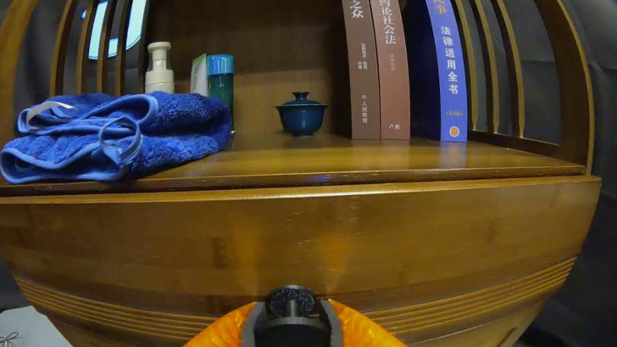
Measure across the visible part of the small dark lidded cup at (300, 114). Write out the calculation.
True size: about 6.1 cm
Opposite edges: (279, 114), (324, 114)
Size in the image = 324 - 279 = 45 px
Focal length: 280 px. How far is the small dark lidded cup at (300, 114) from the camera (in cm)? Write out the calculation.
Distance = focal length * true size / size in the image = 280 * 6.1 / 45 = 38.0 cm
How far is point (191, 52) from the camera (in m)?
0.422
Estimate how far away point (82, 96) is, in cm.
21.3
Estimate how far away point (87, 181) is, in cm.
13.9
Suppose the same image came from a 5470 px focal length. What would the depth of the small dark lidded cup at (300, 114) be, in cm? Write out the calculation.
Distance = focal length * true size / size in the image = 5470 * 6.1 / 45 = 741.5 cm
